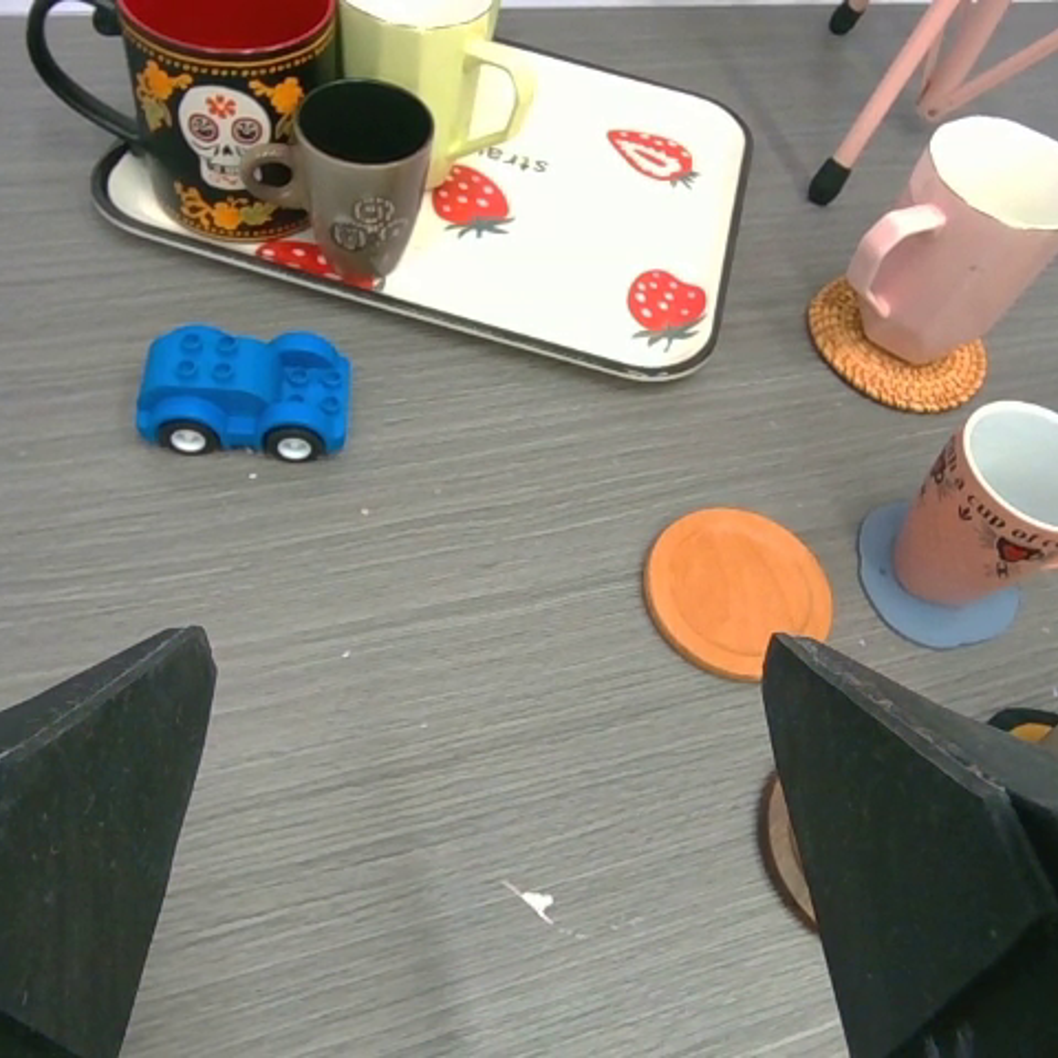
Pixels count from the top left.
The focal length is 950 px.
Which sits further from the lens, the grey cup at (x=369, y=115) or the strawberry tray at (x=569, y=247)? strawberry tray
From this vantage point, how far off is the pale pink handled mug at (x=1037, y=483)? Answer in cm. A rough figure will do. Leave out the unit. 42
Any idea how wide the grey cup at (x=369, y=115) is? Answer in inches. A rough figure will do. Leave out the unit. 3
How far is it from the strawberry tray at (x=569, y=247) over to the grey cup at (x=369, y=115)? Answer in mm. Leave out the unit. 139
